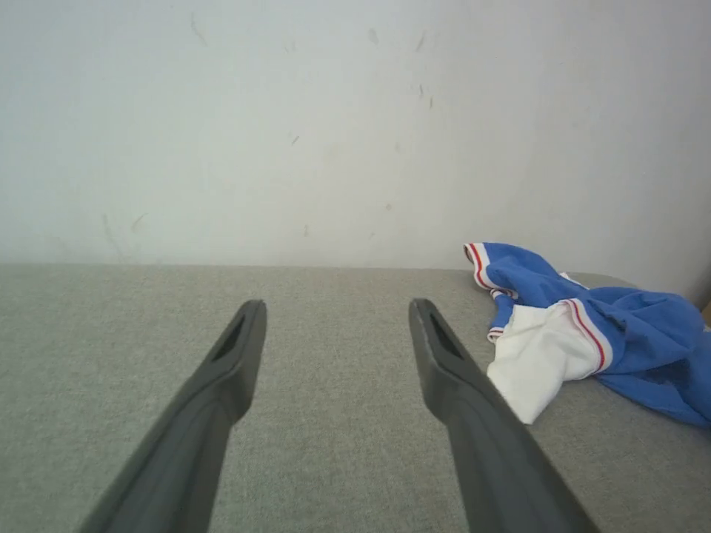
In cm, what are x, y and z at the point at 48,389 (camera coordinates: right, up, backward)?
(-18.4, -7.4, -21.5)

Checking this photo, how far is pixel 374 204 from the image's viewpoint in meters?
0.554

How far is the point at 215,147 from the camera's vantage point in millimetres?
456

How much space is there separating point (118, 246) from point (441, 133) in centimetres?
47.3

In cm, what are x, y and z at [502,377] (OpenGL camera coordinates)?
(10.8, -8.2, -27.2)

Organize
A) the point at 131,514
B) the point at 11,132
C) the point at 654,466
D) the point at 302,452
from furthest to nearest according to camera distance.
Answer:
the point at 11,132 → the point at 654,466 → the point at 302,452 → the point at 131,514

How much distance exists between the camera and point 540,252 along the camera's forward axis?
0.689 m

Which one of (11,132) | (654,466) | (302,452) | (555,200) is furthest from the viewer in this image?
(555,200)

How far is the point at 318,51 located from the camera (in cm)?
43.0

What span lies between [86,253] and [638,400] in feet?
2.063

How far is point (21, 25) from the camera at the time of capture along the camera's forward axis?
1.131ft

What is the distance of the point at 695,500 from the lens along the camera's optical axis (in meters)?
0.227

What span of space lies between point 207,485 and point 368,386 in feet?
0.662

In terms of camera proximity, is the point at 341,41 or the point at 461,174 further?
the point at 461,174

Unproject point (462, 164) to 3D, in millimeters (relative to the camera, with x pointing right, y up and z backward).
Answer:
(163, 155, -557)

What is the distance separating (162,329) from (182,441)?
24.7 centimetres

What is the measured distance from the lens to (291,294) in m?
0.361

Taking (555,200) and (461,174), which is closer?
(461,174)

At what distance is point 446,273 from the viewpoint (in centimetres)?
47.4

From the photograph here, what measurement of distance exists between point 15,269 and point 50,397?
0.206 m

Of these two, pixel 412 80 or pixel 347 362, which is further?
pixel 412 80

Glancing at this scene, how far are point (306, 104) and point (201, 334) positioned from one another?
31.6cm

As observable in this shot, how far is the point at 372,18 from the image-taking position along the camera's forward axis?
426mm
